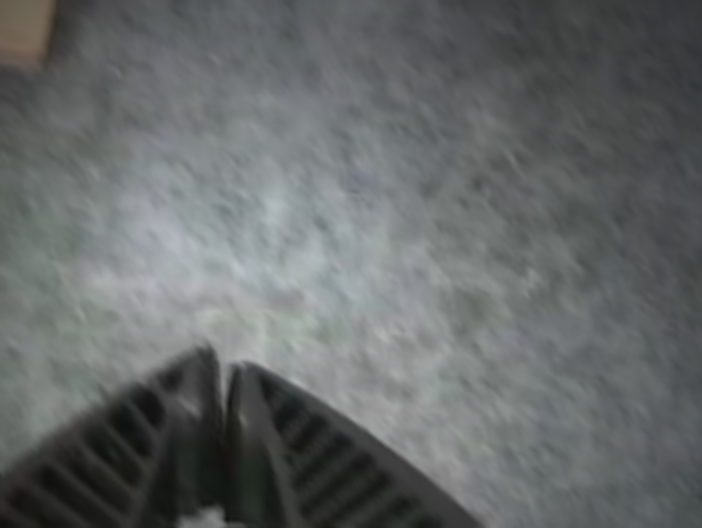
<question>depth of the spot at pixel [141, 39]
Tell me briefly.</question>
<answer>The spot at pixel [141, 39] sits 0.139m from the camera.</answer>
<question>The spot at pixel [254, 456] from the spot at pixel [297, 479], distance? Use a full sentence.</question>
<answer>Going straight from the spot at pixel [254, 456] to the spot at pixel [297, 479] covers 0.008m.</answer>
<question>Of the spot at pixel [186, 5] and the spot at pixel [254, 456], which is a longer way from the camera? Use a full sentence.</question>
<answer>Of the two, the spot at pixel [186, 5] and the spot at pixel [254, 456], the farther is the spot at pixel [186, 5].</answer>
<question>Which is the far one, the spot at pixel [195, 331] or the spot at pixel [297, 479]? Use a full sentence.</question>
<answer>Comparing the spot at pixel [195, 331] with the spot at pixel [297, 479], the object at greater depth is the spot at pixel [195, 331].</answer>
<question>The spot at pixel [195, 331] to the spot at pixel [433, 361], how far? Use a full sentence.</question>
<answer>The spot at pixel [195, 331] and the spot at pixel [433, 361] sit about 0.036m from each other.</answer>
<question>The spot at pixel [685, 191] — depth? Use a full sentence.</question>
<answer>The z-distance from the camera to the spot at pixel [685, 191] is 0.165m.</answer>
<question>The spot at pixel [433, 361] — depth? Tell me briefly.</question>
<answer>The spot at pixel [433, 361] is at a depth of 0.151m.</answer>
